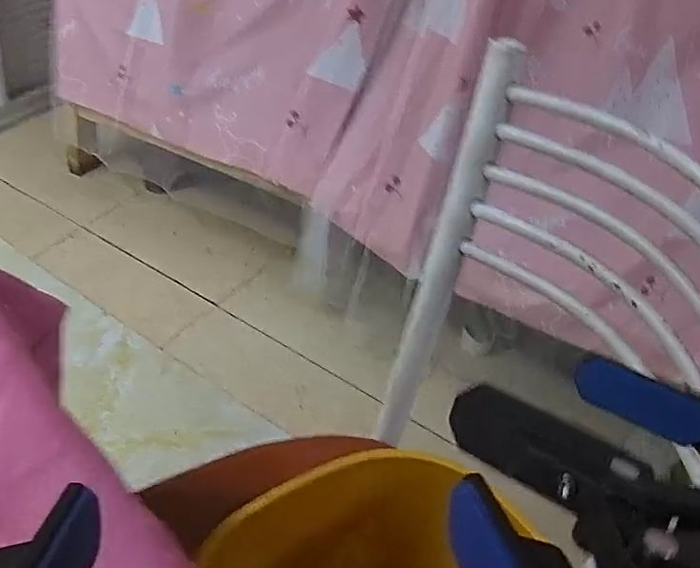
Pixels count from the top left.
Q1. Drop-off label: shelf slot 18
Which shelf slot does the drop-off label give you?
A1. The label gives shelf slot 18.

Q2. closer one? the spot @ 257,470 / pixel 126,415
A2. spot @ 257,470

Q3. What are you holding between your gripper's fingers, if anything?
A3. Nothing that can be seen

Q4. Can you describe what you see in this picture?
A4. A white metal chair back stands in front of a hanging pink cloth with white triangle shapes, above a beige tiled floor, with a yellow rounded object, some pink material and black and blue gripper parts nearby.

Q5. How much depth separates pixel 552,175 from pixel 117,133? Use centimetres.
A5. 63.9

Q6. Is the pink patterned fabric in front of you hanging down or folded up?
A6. Hanging down

